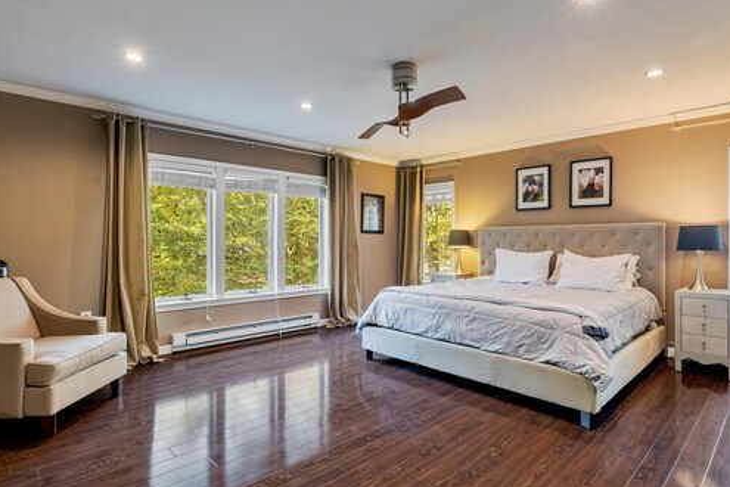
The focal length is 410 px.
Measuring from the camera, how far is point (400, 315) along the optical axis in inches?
154

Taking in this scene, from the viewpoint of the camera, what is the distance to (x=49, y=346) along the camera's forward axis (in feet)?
9.65

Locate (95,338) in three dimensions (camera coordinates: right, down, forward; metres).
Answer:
(-2.05, 0.72, 3.14)

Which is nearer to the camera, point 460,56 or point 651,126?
point 460,56

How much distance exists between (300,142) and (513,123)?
8.75ft

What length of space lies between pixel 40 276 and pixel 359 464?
327 cm

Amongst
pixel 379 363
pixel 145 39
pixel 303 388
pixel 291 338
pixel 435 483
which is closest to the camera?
pixel 435 483

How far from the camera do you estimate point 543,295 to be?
3.71m

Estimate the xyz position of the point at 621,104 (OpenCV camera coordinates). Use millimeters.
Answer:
(2428, -1319, 3815)

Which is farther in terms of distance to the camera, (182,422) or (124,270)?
(124,270)

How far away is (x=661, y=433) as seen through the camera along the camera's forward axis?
2.57 m

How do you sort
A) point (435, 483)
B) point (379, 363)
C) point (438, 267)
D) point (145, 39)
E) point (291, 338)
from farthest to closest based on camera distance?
point (438, 267), point (291, 338), point (379, 363), point (145, 39), point (435, 483)

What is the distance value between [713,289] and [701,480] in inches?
99.7

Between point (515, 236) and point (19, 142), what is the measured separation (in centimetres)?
524

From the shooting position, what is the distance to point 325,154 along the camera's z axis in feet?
18.7

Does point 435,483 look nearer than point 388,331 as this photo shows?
Yes

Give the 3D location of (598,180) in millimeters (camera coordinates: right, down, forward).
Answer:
(2689, -725, 4662)

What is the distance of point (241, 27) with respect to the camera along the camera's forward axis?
2537 millimetres

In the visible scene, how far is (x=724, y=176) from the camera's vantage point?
3.83 meters

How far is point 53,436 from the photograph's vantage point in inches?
102

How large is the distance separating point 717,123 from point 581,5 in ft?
8.97

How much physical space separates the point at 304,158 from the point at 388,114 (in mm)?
1719

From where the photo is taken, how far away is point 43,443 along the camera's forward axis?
252 centimetres
